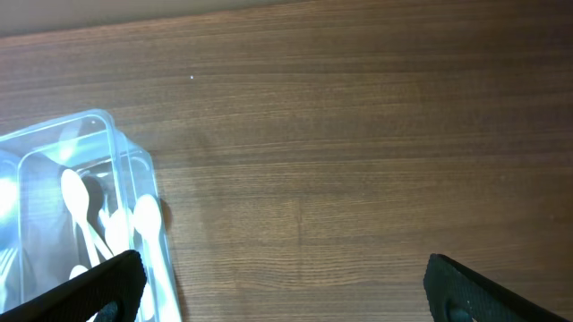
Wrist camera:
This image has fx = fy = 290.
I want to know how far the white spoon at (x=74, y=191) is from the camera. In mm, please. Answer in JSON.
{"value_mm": 344}
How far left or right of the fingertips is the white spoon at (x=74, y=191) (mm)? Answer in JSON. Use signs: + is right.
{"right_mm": -252}
